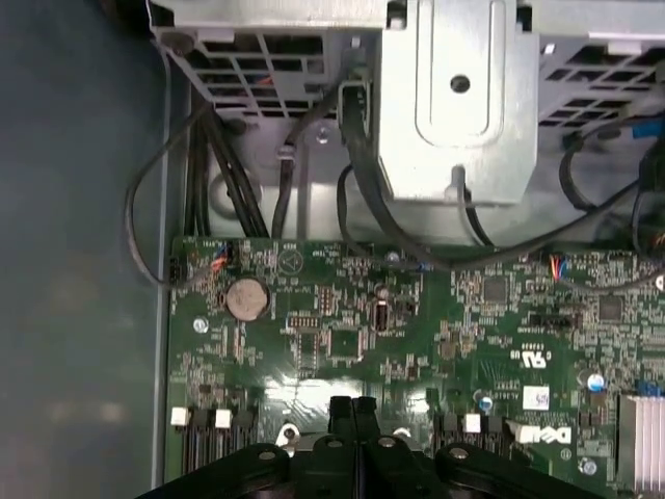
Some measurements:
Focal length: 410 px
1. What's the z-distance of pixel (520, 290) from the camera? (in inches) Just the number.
8.1
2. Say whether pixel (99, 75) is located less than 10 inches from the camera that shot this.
yes
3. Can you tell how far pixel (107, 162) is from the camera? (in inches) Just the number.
5.9
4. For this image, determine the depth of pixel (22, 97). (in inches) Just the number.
4.2
